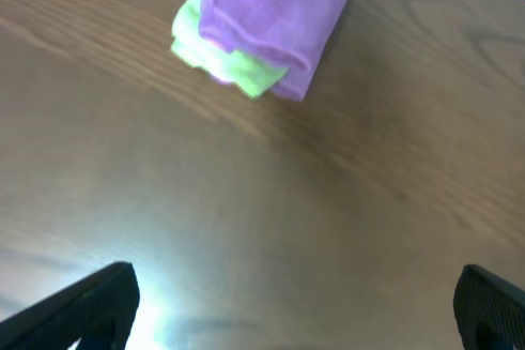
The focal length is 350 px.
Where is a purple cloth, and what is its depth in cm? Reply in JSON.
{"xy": [273, 3], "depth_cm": 31.3}
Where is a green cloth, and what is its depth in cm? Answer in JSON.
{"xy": [237, 67], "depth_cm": 33.8}
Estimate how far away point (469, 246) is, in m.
0.427
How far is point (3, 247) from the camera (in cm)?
31.8
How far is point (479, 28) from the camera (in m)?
0.475
